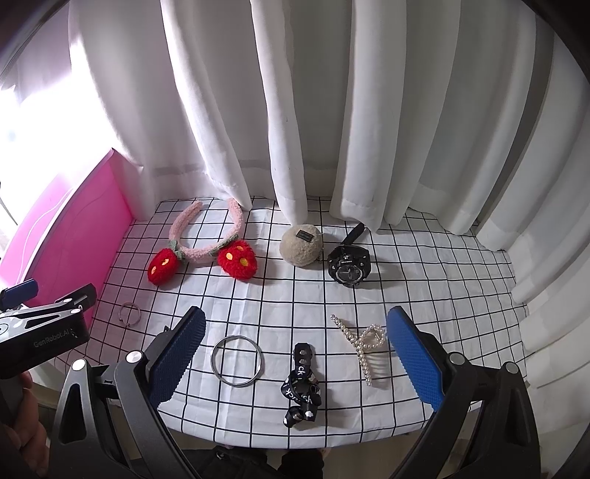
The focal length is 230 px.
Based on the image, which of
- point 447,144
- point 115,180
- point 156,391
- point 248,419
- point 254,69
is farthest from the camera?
point 115,180

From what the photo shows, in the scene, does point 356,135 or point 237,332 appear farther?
point 237,332

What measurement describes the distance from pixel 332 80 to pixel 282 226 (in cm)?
27.7

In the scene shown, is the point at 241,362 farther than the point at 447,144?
No

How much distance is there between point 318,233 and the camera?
36.6 cm

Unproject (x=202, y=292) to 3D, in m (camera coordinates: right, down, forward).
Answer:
(-0.147, 0.066, 0.338)

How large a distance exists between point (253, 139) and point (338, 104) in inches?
6.42

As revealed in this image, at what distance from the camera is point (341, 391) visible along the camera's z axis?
0.254 metres

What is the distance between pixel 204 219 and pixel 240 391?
0.330 metres

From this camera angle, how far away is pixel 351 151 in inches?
11.50

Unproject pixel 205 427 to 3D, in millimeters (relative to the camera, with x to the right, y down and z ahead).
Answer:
(-117, 230, 213)

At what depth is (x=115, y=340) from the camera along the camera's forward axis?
0.900 ft

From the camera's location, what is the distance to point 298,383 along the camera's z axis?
246 mm

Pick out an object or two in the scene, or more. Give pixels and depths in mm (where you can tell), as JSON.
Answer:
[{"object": "black printed strap", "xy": [301, 383], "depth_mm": 246}, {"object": "black wristwatch", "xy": [349, 266], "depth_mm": 324}, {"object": "larger silver ring bangle", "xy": [236, 361]}, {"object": "fuzzy pink headband", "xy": [201, 240], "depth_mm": 403}]

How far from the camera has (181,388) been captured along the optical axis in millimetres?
245

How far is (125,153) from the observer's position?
1.038 ft

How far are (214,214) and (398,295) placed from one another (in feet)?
1.246

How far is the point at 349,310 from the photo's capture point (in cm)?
32.5
